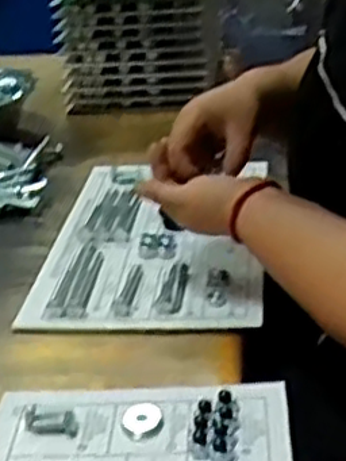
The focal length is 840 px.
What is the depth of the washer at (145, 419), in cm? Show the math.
Edge pixels: (121, 421), (163, 421)
Physical size ≈ 3.2 cm
Size in the image = 163 - 121 = 42 px
Distance = focal length * physical size / size in the image = 840 * 3.2 / 42 = 64.0 cm
